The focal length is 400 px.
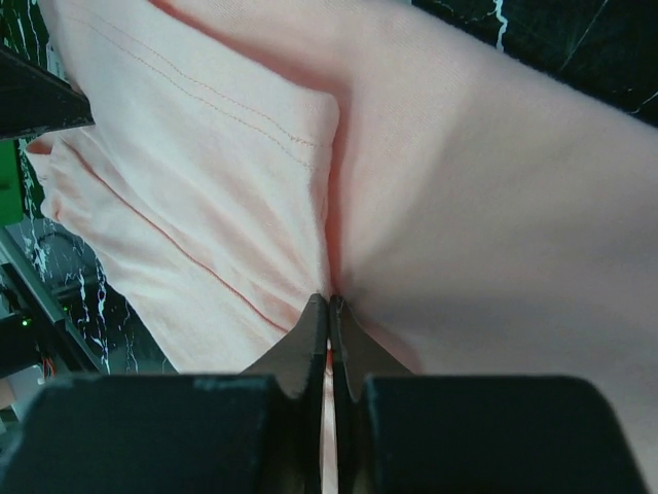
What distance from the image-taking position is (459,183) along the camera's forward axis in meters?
0.108

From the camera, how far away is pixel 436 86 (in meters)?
0.104

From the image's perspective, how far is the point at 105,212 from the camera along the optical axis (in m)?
0.244

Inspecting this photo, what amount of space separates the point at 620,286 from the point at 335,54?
0.098m

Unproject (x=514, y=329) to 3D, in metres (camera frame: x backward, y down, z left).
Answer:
(-0.112, 0.022, -0.051)

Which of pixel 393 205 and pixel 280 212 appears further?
pixel 280 212

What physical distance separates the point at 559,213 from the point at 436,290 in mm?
41

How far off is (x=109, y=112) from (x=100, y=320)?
0.685 ft

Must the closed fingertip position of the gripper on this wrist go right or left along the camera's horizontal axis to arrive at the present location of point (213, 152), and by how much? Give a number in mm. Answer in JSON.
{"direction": "left", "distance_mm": 46}

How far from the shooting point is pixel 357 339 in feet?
0.331

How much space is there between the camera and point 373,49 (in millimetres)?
112

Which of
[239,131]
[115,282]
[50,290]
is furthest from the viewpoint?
[50,290]

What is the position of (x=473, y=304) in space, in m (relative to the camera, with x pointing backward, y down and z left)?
(-0.117, 0.015, -0.041)

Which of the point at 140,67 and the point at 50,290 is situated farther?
the point at 50,290

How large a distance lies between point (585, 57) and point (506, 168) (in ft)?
0.093

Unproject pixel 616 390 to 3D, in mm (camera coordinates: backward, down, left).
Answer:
(-100, 35, -71)

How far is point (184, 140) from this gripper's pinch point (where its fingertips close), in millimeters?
93

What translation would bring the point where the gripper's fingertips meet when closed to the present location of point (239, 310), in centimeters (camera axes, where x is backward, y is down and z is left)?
(-3.6, 0.8, 4.1)

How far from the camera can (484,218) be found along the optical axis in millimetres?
107

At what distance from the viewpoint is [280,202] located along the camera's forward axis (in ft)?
0.480

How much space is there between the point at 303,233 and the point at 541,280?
0.077 meters

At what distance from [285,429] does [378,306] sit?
0.314ft

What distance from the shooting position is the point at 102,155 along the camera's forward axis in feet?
0.747

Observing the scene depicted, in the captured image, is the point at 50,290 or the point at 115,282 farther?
the point at 50,290

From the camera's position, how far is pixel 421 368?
13.6 cm

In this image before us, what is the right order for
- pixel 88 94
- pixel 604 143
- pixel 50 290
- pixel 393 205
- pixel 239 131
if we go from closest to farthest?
pixel 604 143 < pixel 393 205 < pixel 239 131 < pixel 88 94 < pixel 50 290

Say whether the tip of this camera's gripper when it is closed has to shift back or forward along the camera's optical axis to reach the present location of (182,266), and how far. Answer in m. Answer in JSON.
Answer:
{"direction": "forward", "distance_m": 0.057}
